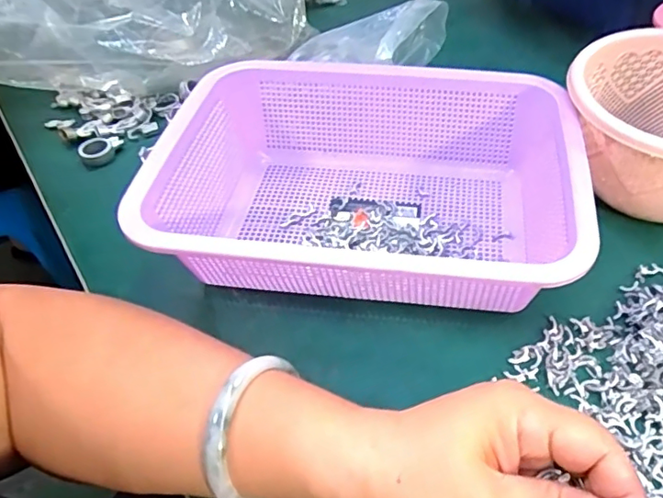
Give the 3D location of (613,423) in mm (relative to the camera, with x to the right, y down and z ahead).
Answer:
(152, 94, 284)

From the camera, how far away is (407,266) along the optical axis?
278 millimetres

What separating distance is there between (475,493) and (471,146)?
0.951ft

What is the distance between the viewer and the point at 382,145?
43.5 centimetres

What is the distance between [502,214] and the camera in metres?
0.394

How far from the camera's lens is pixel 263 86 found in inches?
16.76

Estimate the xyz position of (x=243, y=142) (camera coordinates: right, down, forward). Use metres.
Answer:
(-0.068, -0.083, 0.439)

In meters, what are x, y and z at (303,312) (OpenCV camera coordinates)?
(-0.017, 0.040, 0.351)

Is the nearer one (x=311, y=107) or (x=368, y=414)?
(x=368, y=414)

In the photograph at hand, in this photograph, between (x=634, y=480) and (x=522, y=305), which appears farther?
(x=522, y=305)

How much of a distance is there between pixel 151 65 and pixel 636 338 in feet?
1.450

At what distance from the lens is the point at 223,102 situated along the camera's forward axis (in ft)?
1.376

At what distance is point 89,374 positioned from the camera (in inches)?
10.38

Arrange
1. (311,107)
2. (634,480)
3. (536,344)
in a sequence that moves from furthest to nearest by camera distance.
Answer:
(311,107), (536,344), (634,480)

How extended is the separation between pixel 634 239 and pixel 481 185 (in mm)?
117

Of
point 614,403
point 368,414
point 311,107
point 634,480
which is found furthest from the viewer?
point 311,107

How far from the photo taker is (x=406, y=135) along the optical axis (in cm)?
42.8

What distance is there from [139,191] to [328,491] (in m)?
0.199

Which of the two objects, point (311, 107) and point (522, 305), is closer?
point (522, 305)

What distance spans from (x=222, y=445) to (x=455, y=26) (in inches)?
19.97

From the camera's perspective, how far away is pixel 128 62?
49.5cm

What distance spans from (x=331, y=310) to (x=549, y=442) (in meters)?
0.175

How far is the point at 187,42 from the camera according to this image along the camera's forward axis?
0.514 m
